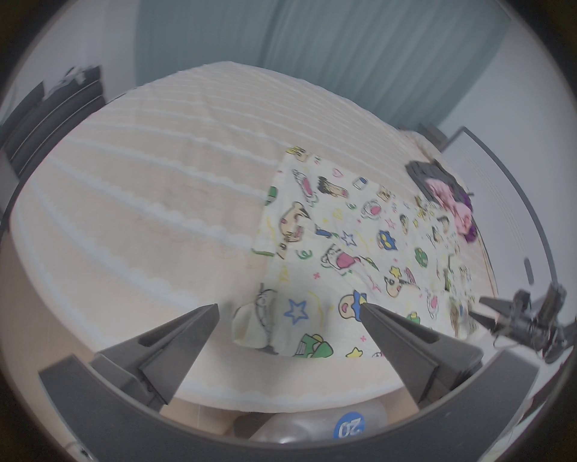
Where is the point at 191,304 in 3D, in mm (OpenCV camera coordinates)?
(-88, 67, 121)

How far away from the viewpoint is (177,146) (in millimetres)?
211

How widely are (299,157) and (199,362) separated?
33.1cm

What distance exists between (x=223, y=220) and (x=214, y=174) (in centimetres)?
8.0

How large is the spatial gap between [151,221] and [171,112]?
306 mm

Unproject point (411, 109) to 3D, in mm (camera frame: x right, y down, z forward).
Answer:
(1215, -1185, 1026)

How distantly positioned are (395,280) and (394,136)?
37.20 inches

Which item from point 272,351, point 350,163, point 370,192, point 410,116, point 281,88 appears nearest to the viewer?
point 272,351

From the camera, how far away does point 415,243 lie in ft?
0.915

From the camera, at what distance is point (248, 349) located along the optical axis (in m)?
0.113

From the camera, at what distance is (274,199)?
0.695 ft

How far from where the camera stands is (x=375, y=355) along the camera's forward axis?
0.450ft

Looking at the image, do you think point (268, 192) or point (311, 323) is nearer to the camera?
point (311, 323)

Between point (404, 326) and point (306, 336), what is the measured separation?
0.322 feet

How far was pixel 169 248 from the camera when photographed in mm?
139

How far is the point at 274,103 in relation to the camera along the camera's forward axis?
0.410 meters

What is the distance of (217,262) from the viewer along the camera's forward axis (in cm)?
15.0

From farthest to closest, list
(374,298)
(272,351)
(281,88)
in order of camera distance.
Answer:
(281,88) > (374,298) > (272,351)

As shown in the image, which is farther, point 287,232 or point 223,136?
point 223,136

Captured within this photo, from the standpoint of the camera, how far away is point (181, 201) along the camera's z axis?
170 mm

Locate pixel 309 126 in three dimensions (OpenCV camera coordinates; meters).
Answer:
(0.058, -0.285, 0.379)

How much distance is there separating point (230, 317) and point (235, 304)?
13mm

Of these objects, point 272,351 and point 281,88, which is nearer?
point 272,351
